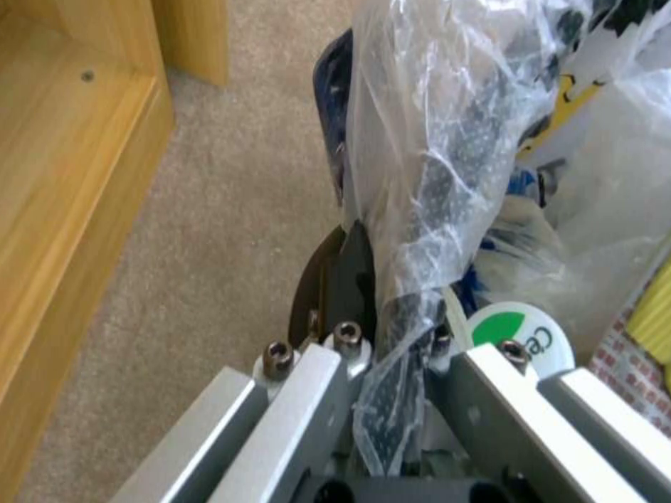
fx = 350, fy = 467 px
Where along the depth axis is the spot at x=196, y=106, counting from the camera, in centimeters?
53.0 cm
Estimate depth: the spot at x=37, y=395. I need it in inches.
13.2 in
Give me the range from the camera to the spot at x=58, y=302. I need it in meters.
0.335 m
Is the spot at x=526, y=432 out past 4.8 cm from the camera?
Yes
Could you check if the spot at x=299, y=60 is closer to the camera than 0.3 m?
No
